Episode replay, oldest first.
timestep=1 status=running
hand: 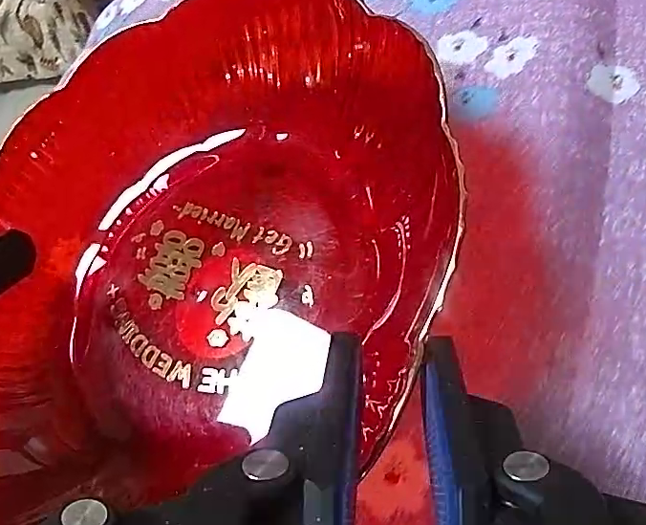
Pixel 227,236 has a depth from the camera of 21 centimeters.
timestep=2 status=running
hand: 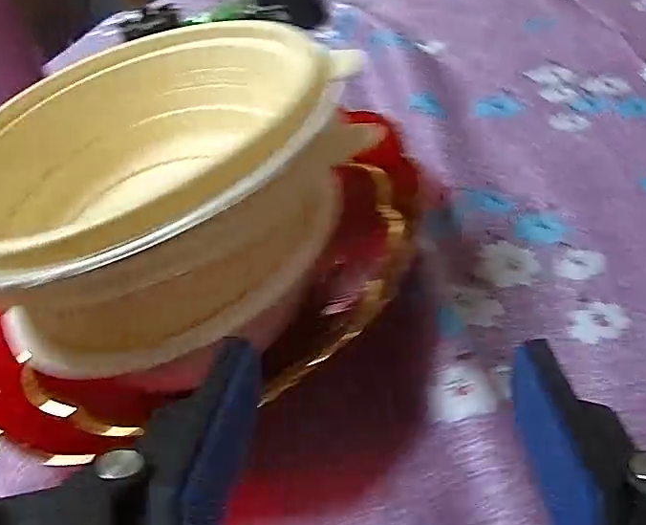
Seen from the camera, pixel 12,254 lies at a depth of 13 centimeters.
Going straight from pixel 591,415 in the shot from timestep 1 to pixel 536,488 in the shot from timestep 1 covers 8 centimeters.
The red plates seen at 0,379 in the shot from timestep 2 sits 19 centimeters from the camera.
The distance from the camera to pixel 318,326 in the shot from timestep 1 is 18 centimeters.
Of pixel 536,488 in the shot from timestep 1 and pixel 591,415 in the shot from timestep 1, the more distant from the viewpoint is pixel 591,415 in the shot from timestep 1.
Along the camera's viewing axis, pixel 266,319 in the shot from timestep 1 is 19 centimeters out.
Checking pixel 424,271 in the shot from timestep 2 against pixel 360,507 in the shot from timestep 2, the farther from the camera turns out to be pixel 424,271 in the shot from timestep 2.
